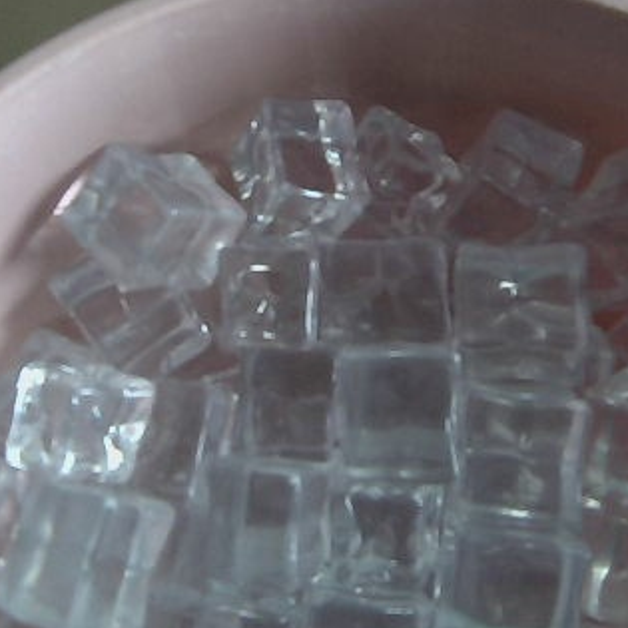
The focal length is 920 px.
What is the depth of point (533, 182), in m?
0.181
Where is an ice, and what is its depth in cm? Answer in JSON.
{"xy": [148, 214], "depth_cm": 17.3}
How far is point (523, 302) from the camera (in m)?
0.174
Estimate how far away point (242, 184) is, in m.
0.177
